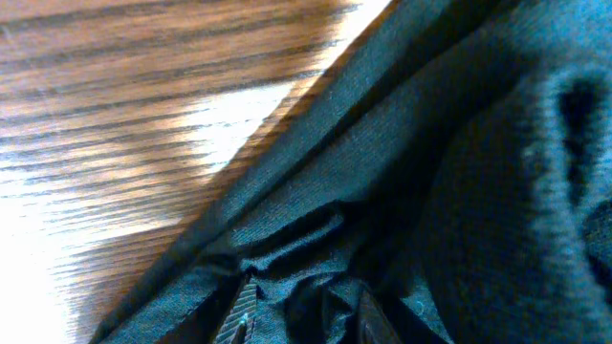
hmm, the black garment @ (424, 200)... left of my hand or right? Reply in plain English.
From the hand's current position, the black garment @ (424, 200) is to the right.

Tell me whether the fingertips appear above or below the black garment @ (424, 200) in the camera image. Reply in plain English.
The fingertips appear below the black garment @ (424, 200) in the camera image.

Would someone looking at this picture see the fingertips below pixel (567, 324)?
No.

